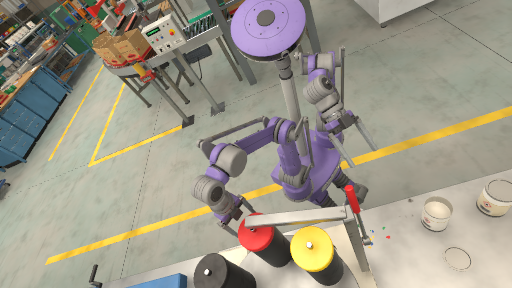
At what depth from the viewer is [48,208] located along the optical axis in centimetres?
368.4

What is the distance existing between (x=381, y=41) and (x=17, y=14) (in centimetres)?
1422.8

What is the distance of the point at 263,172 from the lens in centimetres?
254.0

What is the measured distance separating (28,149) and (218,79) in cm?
442.4

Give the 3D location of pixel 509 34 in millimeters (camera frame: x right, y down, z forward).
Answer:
(2408, -1040, 2384)

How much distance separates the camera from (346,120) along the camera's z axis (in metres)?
0.717

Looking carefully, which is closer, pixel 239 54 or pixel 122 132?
pixel 239 54

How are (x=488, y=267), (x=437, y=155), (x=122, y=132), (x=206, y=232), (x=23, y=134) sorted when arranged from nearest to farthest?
1. (x=488, y=267)
2. (x=437, y=155)
3. (x=206, y=232)
4. (x=122, y=132)
5. (x=23, y=134)

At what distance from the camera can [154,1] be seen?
17.646 ft

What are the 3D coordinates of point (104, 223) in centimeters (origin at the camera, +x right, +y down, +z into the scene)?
(-181.8, 95.4, 301.2)

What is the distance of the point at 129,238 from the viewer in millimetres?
2711

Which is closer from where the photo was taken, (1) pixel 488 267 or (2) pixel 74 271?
(1) pixel 488 267

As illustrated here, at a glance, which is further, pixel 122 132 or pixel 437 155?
pixel 122 132

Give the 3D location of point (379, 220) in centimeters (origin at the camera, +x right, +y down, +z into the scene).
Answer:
(52.0, 32.2, 105.8)

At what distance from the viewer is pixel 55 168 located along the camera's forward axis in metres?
4.353

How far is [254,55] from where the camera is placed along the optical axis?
2.581ft

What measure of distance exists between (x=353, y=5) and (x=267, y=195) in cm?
321.6

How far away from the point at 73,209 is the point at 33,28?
6992mm

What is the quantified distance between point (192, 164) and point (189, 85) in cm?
176.3

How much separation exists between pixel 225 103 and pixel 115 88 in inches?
132.97

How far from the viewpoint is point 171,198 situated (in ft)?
9.271

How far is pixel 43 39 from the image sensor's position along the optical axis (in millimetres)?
7467

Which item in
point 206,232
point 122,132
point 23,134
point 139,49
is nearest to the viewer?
point 206,232
